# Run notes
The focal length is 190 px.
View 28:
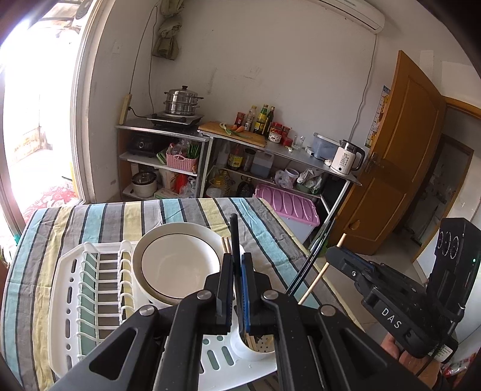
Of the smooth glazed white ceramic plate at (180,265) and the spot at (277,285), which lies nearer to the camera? the smooth glazed white ceramic plate at (180,265)
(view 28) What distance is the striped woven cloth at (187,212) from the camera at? 0.455 m
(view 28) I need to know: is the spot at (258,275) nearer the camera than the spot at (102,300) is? yes
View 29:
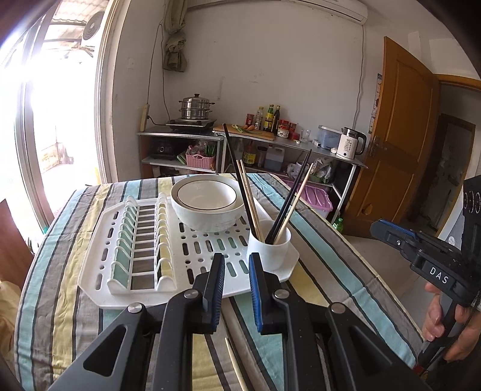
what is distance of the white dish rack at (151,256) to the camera 0.296 m
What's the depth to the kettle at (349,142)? 1.102 m
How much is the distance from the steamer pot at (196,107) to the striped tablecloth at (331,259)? 1.409 m
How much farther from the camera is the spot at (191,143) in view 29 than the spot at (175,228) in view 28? 1.125 m
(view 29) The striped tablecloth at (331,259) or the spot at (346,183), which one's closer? the striped tablecloth at (331,259)
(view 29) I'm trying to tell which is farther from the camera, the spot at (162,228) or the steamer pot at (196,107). the steamer pot at (196,107)
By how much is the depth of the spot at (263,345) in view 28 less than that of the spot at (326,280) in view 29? 0.114 m
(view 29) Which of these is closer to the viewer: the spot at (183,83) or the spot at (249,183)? the spot at (249,183)
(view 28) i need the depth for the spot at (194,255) 0.286 m
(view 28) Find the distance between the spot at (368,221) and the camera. 1.425 m
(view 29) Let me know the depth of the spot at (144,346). 0.052 m
